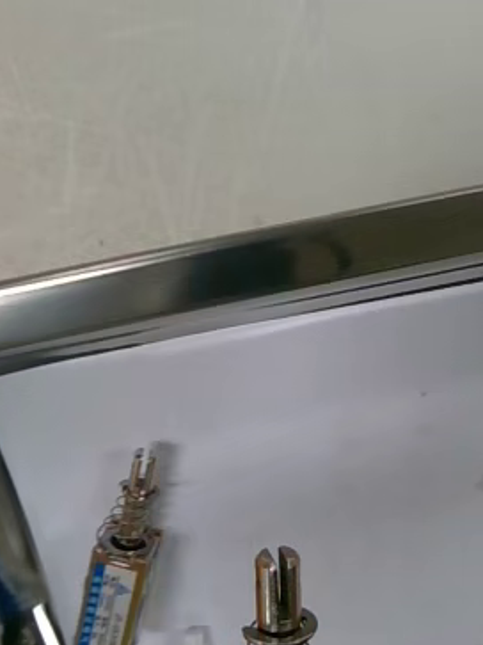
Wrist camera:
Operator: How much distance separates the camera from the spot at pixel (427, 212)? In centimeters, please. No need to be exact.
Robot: approx. 13 centimeters
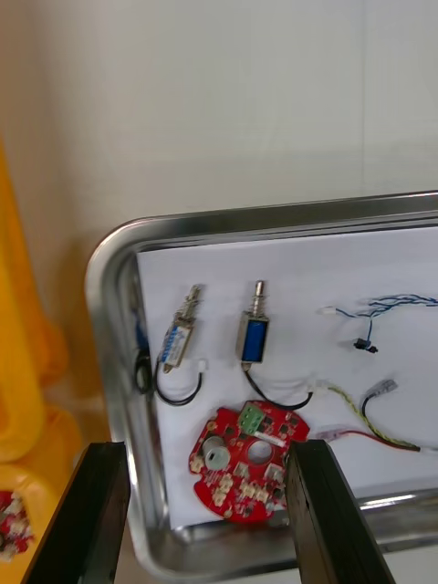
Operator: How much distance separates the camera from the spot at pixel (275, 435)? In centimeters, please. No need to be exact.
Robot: approx. 25 centimeters
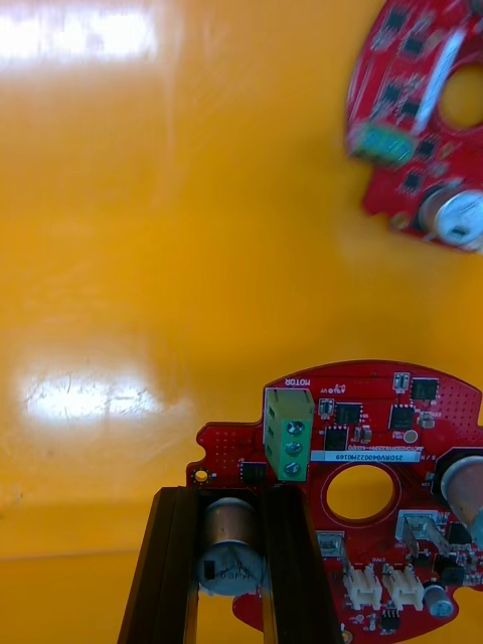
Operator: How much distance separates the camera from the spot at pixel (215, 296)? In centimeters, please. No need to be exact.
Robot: approx. 15 centimeters
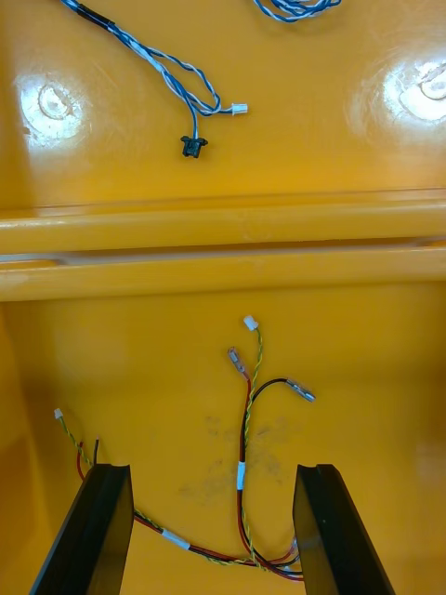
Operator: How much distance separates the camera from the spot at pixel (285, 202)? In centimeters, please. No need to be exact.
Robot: approx. 18 centimeters
